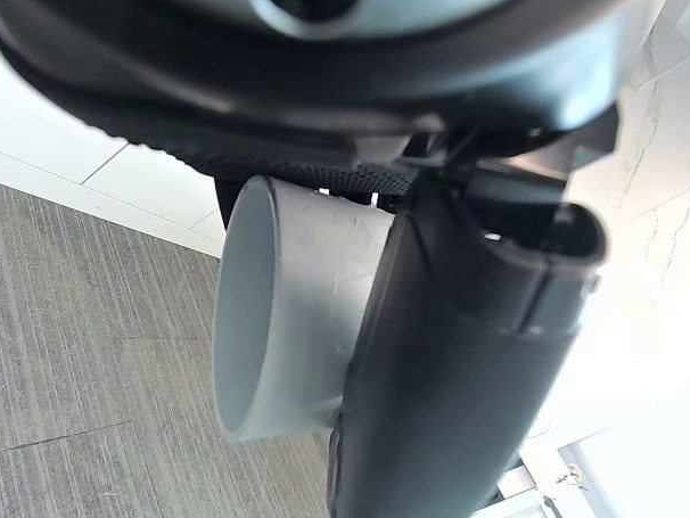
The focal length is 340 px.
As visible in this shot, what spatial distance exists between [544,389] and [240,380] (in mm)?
131

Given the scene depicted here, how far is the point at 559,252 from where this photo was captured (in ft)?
0.261

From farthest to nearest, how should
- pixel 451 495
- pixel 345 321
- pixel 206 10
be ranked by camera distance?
pixel 345 321 → pixel 451 495 → pixel 206 10

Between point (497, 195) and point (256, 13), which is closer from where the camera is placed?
point (256, 13)

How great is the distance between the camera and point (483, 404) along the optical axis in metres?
0.067

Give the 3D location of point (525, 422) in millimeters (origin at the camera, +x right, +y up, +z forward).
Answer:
(38, -35, 70)

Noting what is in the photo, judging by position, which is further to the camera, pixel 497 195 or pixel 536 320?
pixel 497 195

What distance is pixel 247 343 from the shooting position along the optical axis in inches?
6.54

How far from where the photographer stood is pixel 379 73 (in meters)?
0.054

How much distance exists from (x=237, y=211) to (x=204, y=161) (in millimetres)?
23

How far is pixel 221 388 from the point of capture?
15.8 centimetres

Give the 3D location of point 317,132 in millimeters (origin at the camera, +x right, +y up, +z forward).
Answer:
(-5, 22, 61)

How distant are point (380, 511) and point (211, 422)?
0.942 metres

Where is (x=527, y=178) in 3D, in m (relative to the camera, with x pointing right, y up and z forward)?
(0.046, 0.020, 0.086)

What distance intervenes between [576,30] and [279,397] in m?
0.111

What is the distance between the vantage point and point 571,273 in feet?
0.194

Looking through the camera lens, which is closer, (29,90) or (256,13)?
(256,13)

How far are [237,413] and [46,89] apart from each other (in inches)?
4.86

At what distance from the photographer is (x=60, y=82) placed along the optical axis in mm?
71

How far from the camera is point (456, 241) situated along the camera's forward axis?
0.064 meters

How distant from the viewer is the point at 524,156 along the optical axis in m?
0.084

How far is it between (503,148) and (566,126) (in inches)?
0.73

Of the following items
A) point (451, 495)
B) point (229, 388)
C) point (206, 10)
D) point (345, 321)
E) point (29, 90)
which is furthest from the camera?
point (29, 90)
